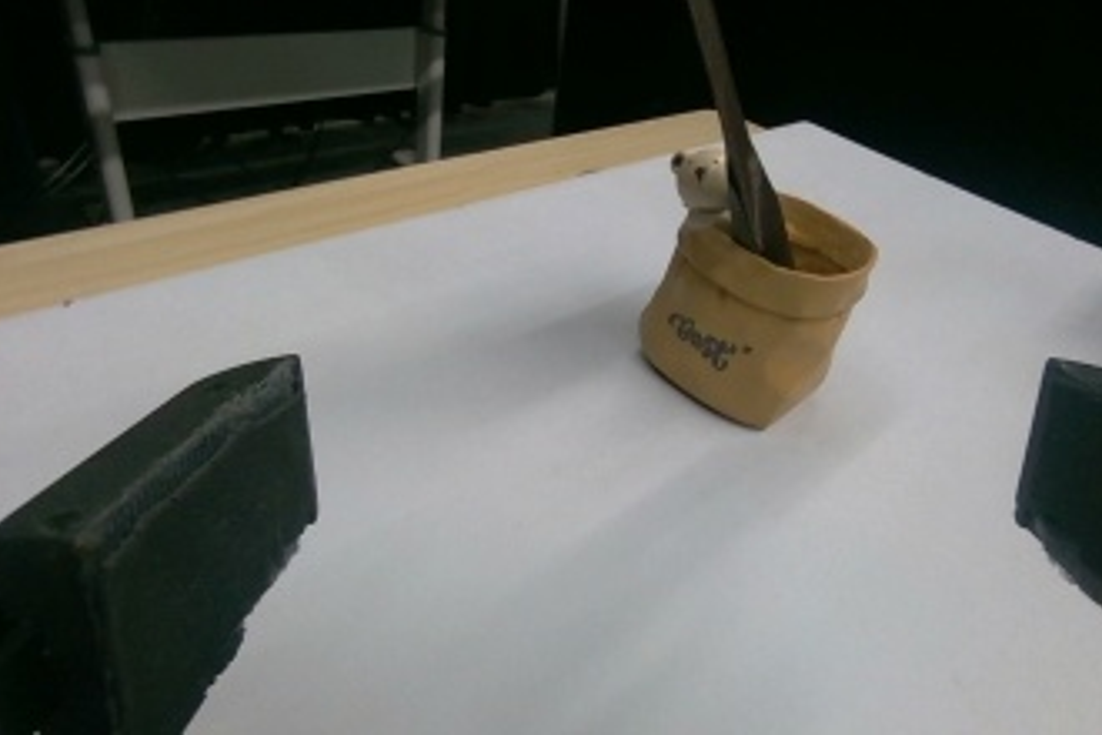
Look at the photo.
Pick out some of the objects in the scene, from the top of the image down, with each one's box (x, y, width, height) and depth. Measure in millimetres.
1. white bear figurine: [671, 147, 57, 80], 274 mm
2. tan pen holder pot: [641, 197, 237, 231], 283 mm

